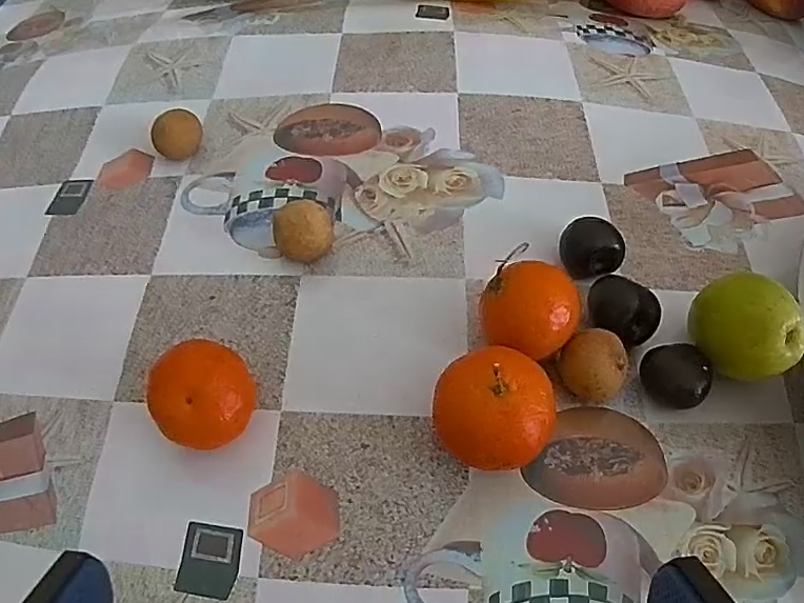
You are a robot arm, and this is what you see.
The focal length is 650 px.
### Real-world size check: is the orange @ (x=202, y=393) or the dark fruit @ (x=676, y=374) larger?
the orange

### Compared to the dark fruit @ (x=676, y=374), does the orange @ (x=202, y=393) lie to the left or the right in this wrist-camera image?
left

### How do I get the green apple @ (x=745, y=317) to the location of the orange @ (x=202, y=393)? Answer in camera directions: left/right, up/down, forward/back.
left 7.1 in, then down 1.0 in, then forward 0.2 in

